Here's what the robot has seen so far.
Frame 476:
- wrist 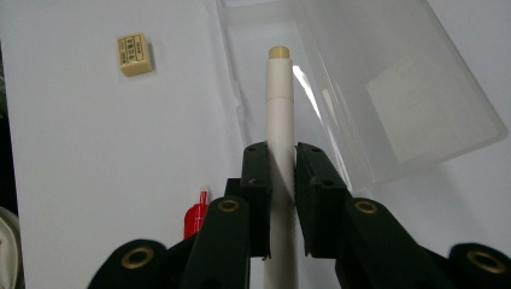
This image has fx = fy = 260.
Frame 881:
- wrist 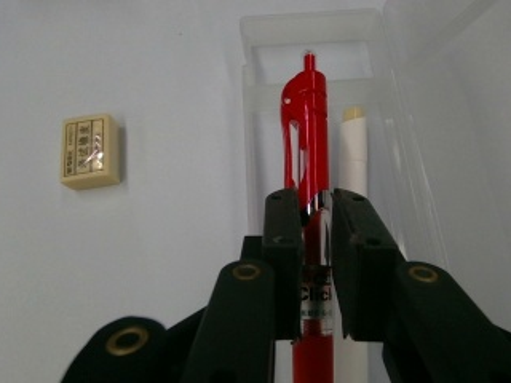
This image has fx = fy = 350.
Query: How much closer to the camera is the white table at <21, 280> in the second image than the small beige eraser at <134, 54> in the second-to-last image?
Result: 5.7 cm
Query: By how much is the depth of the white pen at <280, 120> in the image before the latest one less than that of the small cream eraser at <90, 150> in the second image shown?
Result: 6.7 cm
